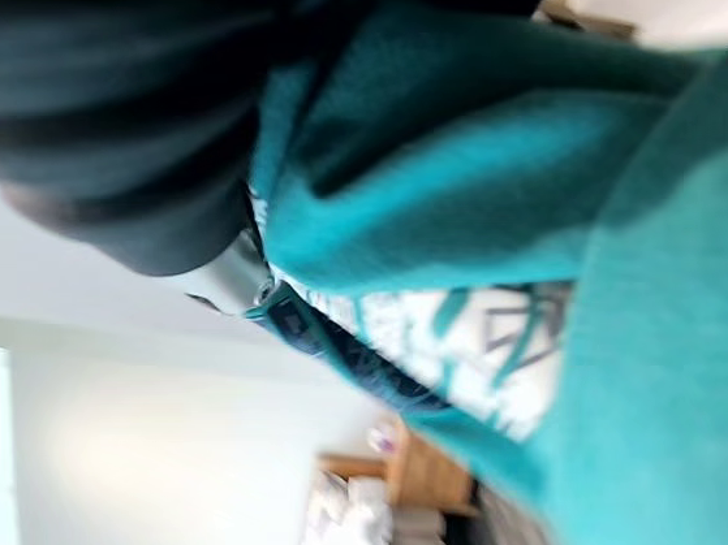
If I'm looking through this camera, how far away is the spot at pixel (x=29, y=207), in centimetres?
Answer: 7.4 centimetres, roughly.
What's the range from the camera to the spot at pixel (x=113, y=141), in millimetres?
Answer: Close to 61 millimetres.
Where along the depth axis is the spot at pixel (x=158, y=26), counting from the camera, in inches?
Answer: Close to 2.0 inches.
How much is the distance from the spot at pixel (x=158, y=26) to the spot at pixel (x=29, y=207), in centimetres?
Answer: That's roughly 4.9 centimetres.
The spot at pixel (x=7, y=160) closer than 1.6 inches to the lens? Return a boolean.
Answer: False
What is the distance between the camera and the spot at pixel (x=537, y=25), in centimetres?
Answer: Its depth is about 6.6 centimetres.
